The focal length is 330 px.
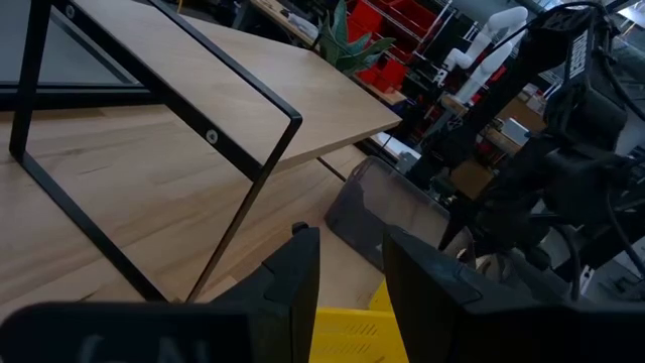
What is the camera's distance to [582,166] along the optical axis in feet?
1.085

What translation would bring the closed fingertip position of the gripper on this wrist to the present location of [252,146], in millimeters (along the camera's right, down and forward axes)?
(-51, -41, 74)

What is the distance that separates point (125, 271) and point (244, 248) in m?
0.111

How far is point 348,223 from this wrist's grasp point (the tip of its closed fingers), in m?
0.329

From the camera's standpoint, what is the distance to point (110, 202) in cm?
28.2

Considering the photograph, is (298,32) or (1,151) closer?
(1,151)

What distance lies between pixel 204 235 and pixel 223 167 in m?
0.125

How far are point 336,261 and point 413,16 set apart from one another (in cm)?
382.1

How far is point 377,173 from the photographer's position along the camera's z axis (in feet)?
1.805

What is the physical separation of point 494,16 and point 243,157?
2.377 m

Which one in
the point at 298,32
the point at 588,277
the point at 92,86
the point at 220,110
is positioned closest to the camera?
the point at 220,110

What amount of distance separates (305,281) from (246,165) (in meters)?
0.116

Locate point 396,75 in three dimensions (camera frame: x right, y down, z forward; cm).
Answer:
(51.6, -79.3, 234.7)

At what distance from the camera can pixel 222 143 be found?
182 millimetres

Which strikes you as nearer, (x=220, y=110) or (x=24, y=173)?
(x=220, y=110)

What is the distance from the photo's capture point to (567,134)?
37.0 cm

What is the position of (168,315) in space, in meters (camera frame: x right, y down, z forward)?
(-0.016, 0.014, 0.034)

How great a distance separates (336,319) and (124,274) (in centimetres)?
16.1

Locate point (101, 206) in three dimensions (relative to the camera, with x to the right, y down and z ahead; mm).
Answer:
(-189, 18, 274)

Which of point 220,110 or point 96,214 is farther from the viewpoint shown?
point 96,214

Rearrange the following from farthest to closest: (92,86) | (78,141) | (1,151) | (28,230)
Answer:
1. (92,86)
2. (78,141)
3. (1,151)
4. (28,230)

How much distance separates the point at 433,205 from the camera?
0.547m

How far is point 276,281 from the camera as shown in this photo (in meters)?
0.066

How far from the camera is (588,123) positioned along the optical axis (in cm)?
37.5

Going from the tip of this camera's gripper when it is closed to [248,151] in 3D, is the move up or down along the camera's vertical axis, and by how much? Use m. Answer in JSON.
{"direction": "up", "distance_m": 0.037}

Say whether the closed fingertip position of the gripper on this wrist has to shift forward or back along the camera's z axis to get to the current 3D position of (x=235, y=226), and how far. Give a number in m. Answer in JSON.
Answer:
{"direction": "forward", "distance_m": 0.085}

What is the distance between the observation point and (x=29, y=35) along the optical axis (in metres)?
0.221
